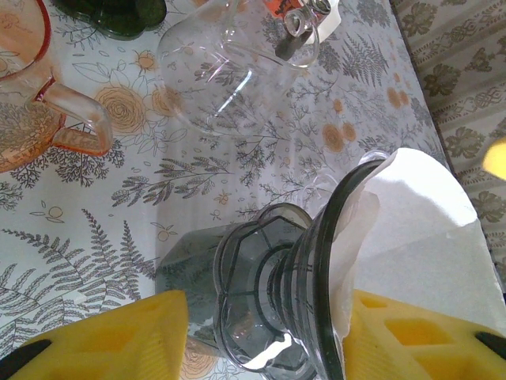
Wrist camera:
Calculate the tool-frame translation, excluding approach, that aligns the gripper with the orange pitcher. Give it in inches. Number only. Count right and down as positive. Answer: (-4.3, -1.8)
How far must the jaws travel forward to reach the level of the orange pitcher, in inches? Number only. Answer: 3.3
